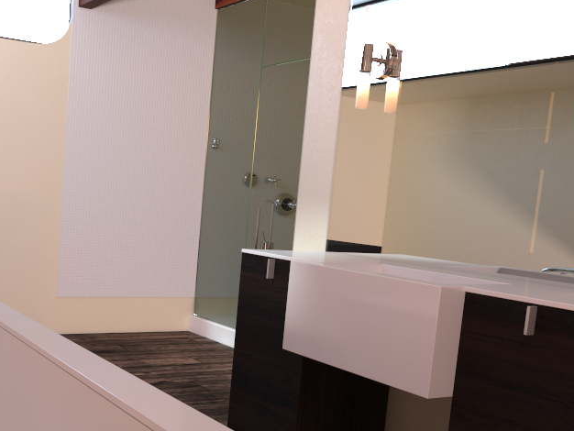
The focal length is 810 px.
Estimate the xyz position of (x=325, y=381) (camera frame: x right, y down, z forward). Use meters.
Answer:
(0.12, 0.52, 2.51)

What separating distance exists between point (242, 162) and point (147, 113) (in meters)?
0.79

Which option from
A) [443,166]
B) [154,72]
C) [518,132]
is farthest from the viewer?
[154,72]

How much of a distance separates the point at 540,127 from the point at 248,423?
4.31 feet

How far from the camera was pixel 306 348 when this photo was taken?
230 centimetres

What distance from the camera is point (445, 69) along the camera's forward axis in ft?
8.42

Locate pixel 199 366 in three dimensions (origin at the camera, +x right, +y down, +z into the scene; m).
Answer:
(-0.53, 0.91, 4.82)

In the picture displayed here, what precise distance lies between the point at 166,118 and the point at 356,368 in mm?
4047

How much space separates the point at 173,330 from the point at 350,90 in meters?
3.50

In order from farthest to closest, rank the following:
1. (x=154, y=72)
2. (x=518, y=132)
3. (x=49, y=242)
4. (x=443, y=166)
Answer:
(x=154, y=72) > (x=49, y=242) > (x=443, y=166) > (x=518, y=132)

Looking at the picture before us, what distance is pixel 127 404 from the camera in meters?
1.35

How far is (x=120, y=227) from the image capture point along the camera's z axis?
225 inches

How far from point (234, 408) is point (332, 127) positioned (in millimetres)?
1080

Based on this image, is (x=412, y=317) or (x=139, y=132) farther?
(x=139, y=132)

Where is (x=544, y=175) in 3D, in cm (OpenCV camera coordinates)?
(68, -10, 222)

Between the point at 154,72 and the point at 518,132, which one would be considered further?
the point at 154,72

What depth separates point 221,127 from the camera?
589cm

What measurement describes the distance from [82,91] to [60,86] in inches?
5.7

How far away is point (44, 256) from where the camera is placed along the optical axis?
5423 mm

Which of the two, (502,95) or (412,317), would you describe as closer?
(412,317)

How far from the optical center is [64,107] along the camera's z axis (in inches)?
215

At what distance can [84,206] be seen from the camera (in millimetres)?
5555

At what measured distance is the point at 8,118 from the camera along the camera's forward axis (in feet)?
17.2
